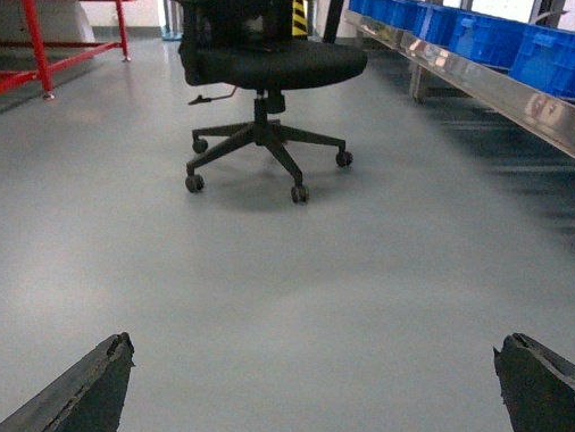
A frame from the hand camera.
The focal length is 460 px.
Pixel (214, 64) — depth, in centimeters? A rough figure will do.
135 centimeters
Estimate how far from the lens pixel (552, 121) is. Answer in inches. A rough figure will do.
47 inches
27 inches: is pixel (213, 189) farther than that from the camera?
yes
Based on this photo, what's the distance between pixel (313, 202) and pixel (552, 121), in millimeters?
691 millimeters
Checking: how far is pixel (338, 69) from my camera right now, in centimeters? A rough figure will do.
141 centimeters
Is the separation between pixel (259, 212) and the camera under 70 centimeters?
no
